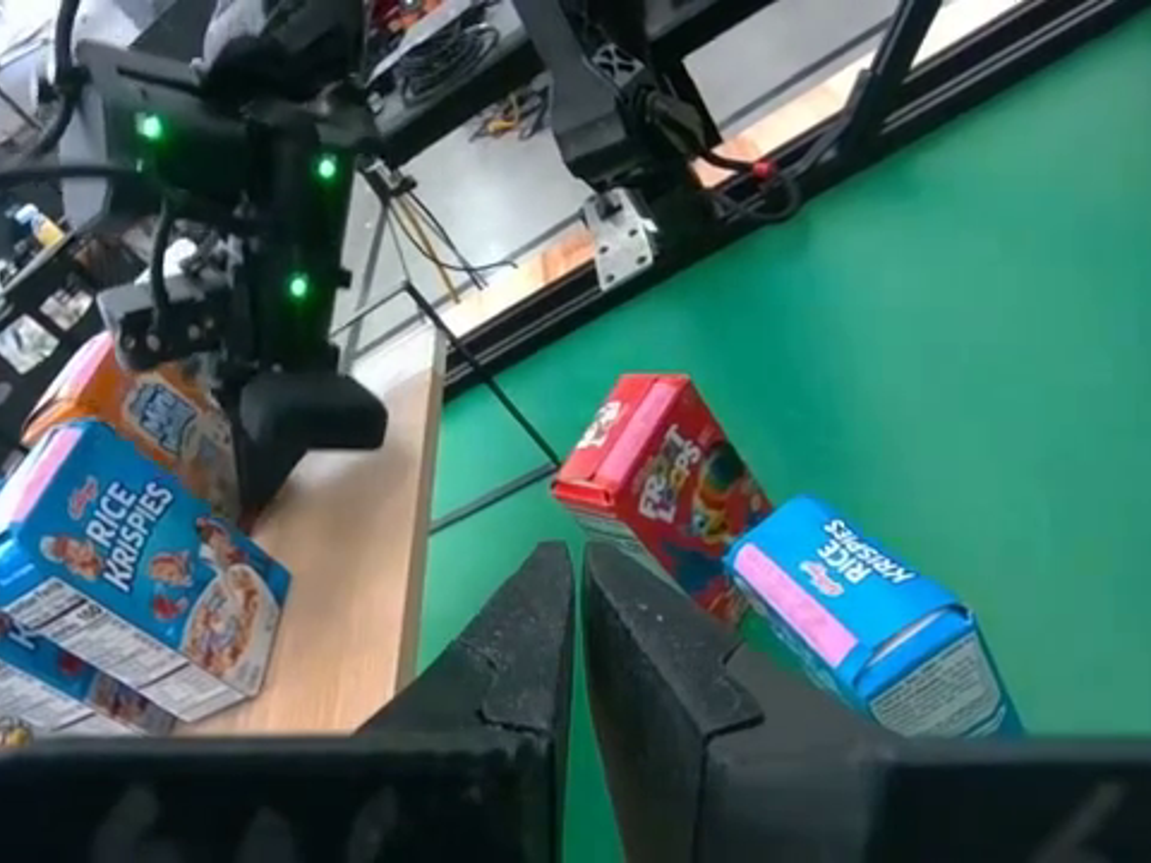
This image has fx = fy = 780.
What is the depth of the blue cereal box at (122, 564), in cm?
32.0
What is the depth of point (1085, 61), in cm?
52.8
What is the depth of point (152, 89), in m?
0.33
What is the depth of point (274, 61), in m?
0.35
